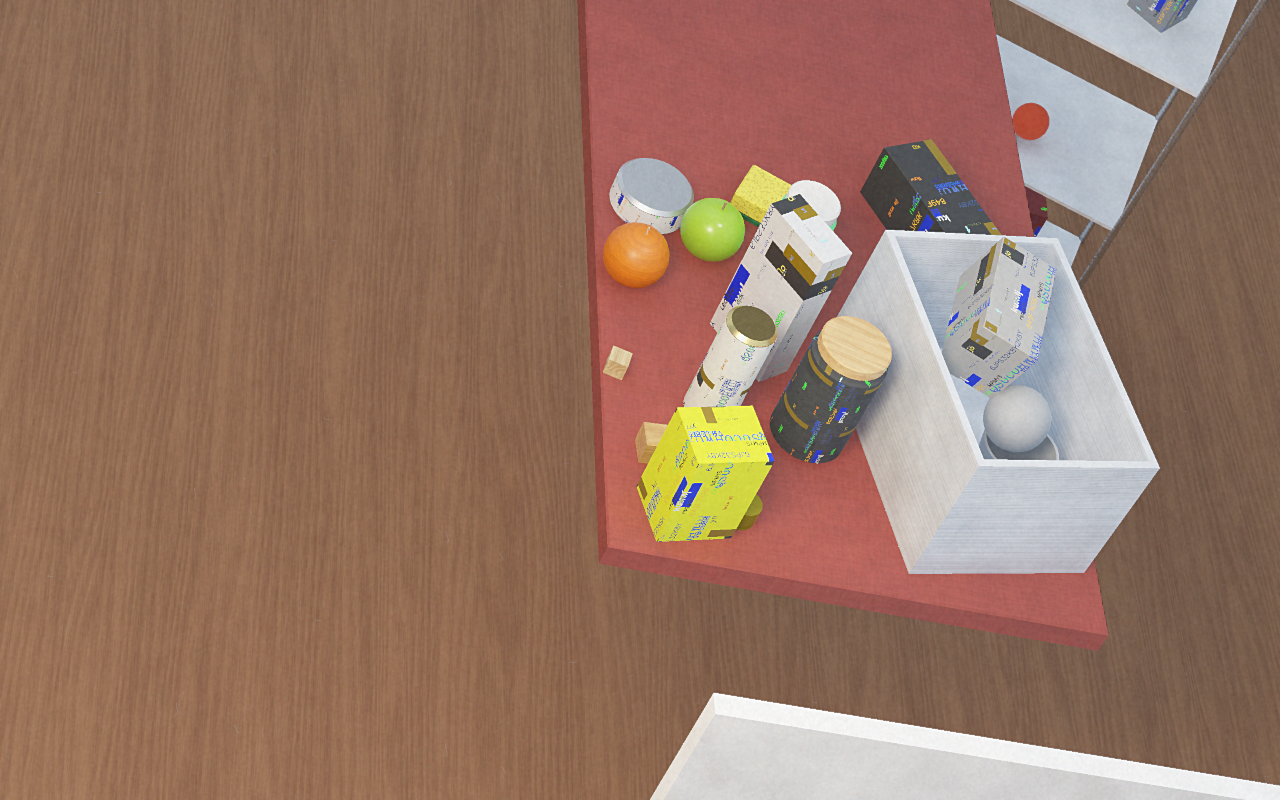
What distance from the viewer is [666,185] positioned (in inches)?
115.66

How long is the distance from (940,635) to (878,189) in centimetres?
105.2

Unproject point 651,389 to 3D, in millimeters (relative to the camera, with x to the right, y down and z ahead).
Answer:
(11, -10, 2786)

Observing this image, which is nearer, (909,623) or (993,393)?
(993,393)

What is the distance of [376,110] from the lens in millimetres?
4260

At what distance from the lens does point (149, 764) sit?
11.082 feet

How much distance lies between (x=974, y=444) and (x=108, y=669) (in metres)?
1.297

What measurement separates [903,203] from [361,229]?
4.142 ft

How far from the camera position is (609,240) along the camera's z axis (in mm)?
2844

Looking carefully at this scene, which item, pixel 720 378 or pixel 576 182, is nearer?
pixel 720 378

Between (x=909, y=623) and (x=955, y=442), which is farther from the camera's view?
(x=909, y=623)

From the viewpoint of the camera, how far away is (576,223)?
4241mm

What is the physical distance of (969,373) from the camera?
2.741 m

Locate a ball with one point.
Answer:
(1017, 418)

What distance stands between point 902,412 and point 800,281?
0.536 feet

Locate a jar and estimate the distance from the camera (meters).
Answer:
[831, 389], 2.708 meters

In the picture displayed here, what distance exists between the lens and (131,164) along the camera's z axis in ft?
13.185

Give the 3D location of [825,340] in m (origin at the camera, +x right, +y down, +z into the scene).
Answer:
(0.179, -0.057, 2.700)

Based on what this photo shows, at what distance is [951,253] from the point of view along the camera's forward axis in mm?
2837
